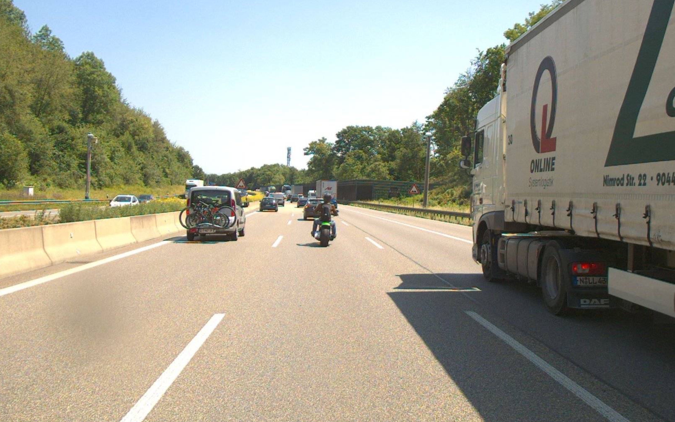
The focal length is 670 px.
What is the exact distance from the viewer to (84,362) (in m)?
6.19

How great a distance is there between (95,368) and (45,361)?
22.7 inches

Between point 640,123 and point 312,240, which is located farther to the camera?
point 312,240

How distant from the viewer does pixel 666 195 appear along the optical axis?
21.0 ft

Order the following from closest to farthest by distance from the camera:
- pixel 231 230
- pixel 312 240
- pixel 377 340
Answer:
1. pixel 377 340
2. pixel 231 230
3. pixel 312 240

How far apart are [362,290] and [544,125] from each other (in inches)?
154

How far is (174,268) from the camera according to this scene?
47.3 ft

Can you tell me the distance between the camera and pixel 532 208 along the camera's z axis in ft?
33.9

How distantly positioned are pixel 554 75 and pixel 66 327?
23.3 feet

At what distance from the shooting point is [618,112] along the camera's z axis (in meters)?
7.36

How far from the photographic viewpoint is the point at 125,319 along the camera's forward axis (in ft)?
27.5

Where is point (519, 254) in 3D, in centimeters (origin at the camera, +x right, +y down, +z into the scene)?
(303, 69, 1122)

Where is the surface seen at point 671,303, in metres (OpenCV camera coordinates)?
(3.19, 0.85, 6.47)

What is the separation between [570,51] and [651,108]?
7.80 feet

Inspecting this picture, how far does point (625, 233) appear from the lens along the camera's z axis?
7.22m

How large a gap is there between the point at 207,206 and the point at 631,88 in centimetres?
1689

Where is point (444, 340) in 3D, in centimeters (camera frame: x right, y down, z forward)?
(117, 135, 740)

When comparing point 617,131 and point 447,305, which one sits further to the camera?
point 447,305

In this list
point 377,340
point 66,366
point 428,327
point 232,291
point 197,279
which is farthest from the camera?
point 197,279

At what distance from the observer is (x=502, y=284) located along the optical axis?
12.5m

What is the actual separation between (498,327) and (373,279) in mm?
4821

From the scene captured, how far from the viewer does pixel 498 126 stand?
12.5 meters
